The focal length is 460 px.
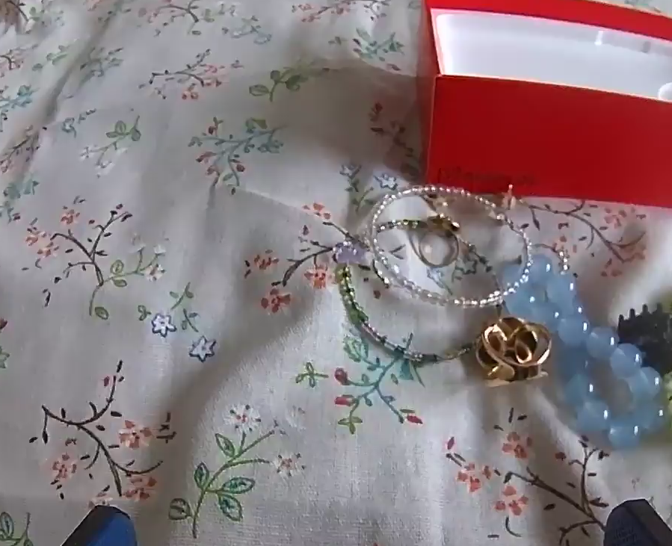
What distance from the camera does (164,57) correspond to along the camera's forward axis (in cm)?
30.7

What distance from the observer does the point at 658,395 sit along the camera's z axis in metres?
0.170

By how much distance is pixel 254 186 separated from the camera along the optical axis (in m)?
0.232

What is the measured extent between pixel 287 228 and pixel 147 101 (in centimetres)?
13.1

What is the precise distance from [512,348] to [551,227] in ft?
0.209

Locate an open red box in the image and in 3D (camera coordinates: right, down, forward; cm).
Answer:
(612,151), at (11.3, -5.3, 20.3)

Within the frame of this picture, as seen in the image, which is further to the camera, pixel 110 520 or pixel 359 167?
pixel 359 167

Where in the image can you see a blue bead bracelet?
[603,359]

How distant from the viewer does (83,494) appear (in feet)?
0.530

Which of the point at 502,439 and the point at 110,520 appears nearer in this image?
the point at 110,520

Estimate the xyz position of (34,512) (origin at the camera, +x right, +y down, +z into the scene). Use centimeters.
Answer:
(-10.8, 8.0, 15.9)

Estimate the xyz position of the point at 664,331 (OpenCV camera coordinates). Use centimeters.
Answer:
(12.1, 1.9, 17.7)

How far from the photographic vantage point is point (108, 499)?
0.525 ft

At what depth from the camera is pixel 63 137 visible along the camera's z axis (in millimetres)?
280

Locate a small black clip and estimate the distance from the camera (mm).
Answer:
(649, 330), 179 mm

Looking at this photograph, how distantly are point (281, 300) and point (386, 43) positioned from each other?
0.182 m

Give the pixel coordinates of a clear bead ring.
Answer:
(447, 255)

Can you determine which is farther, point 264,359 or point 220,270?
point 220,270

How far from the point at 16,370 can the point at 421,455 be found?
0.531 ft

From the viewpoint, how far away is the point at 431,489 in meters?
0.158

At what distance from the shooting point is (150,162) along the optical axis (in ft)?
0.828
